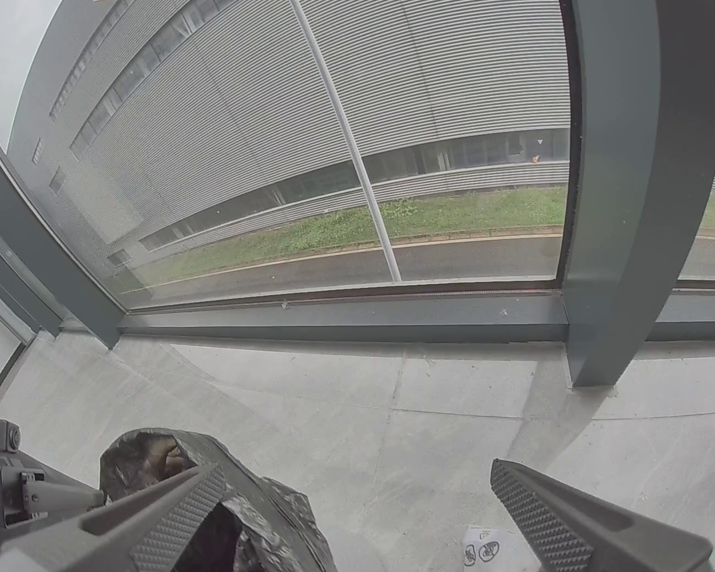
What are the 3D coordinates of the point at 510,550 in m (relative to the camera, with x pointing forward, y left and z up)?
(0.176, -0.145, -0.237)

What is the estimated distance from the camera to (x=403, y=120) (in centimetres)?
32.8

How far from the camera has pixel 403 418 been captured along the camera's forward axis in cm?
38.2

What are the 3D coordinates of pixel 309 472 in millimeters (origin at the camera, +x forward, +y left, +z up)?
(358, 71, -270)

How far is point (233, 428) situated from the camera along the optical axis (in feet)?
1.494

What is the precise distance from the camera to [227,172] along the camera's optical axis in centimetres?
44.0

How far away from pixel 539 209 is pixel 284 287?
487 mm

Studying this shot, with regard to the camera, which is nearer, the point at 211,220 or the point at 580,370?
the point at 580,370

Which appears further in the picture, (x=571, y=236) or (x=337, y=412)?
(x=337, y=412)

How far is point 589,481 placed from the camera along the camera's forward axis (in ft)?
0.758

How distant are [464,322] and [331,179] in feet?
0.950

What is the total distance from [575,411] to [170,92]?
0.743 meters

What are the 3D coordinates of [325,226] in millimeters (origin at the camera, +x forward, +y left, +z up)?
(472, 53, 99)

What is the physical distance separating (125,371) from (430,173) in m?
1.002

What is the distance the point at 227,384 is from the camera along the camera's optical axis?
541 millimetres

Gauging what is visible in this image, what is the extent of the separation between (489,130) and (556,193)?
11.9 cm

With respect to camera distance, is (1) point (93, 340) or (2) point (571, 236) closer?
(2) point (571, 236)

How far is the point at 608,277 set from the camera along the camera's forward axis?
233 mm

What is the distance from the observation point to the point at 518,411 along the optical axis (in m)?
0.332

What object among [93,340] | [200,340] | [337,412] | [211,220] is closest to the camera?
[337,412]

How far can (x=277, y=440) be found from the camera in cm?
41.3

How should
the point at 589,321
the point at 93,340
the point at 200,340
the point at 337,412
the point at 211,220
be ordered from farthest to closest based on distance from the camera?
the point at 93,340, the point at 200,340, the point at 211,220, the point at 337,412, the point at 589,321

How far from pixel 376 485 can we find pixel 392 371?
0.592ft
